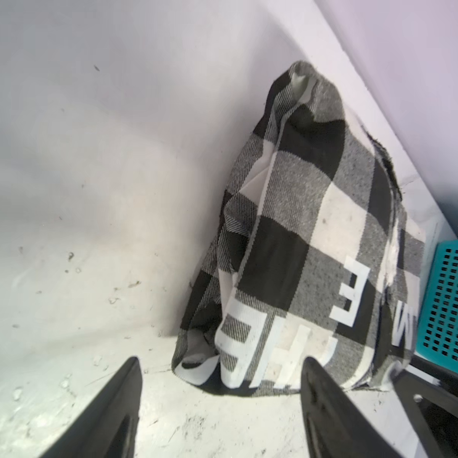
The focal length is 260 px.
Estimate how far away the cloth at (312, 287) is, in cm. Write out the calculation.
True size ≈ 15.5 cm
Edge pixels: (276, 394), (366, 133)
Size in pixels = √((366 − 276)² + (394 − 133)²) = 276 px
Depth = focal length × true size ÷ size in pixels = 260 × 15.5 ÷ 276 = 14.6 cm
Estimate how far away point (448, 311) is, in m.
0.427
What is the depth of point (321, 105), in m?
0.146
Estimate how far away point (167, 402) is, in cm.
16.6
